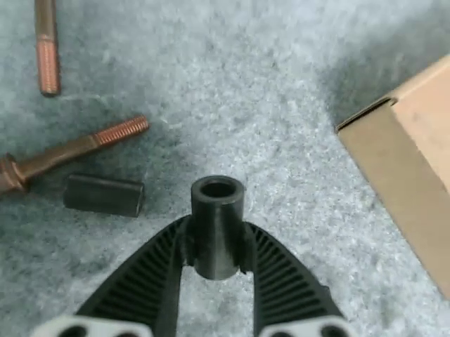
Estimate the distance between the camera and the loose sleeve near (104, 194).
5.9 inches
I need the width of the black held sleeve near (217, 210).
0.8 inches
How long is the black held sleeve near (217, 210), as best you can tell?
1.5 inches
